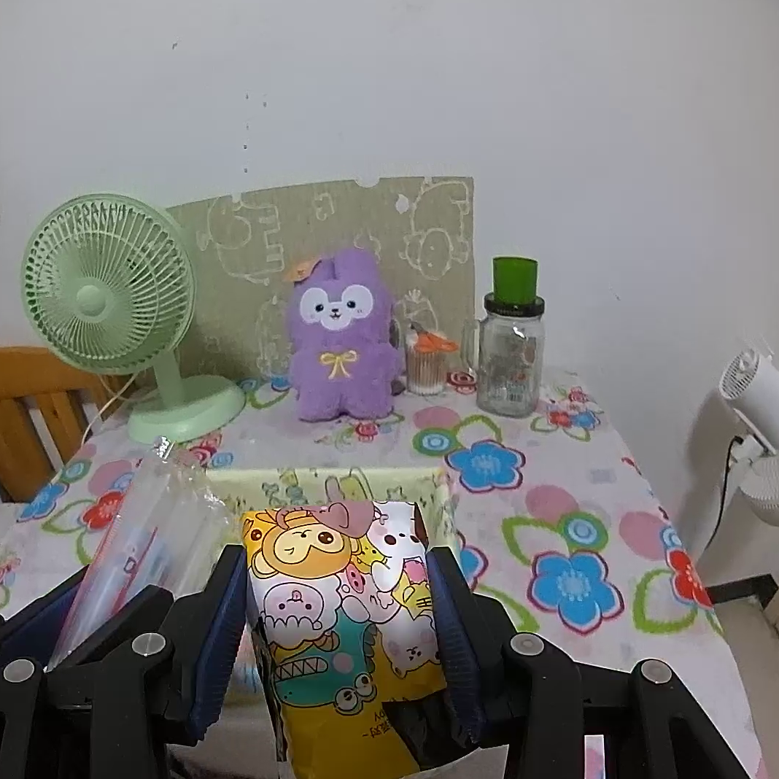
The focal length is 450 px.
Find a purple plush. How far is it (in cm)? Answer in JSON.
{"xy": [346, 364], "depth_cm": 52.7}
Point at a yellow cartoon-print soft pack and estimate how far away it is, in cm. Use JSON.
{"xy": [342, 611], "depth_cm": 9.6}
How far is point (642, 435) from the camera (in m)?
0.661
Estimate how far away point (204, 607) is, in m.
0.090
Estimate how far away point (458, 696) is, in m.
0.077
